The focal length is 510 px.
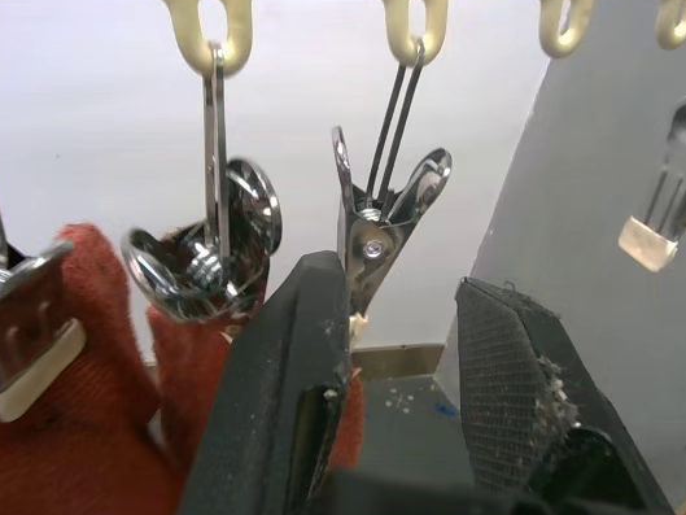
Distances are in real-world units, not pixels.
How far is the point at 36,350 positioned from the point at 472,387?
0.276 feet

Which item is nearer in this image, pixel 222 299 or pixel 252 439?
pixel 252 439

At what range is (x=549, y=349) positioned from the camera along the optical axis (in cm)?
7.4

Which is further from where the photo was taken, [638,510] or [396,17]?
[396,17]

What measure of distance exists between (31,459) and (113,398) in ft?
0.065

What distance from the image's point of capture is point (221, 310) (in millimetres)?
96

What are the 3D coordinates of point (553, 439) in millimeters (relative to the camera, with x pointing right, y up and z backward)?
(27, -24, -65)

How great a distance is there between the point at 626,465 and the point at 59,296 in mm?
103

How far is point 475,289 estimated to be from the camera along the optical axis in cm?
9.9

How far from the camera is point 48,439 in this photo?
0.115m

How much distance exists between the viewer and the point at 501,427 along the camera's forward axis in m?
0.076

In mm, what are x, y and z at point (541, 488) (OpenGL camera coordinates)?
(26, -31, -66)

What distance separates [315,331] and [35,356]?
0.064 metres

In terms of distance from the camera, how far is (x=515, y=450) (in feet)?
0.232

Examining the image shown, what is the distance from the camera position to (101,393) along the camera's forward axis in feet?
0.388

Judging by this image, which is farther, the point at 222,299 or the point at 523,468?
the point at 222,299

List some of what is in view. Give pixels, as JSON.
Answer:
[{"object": "metal clip", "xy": [376, 223]}]

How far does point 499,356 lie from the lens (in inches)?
3.17
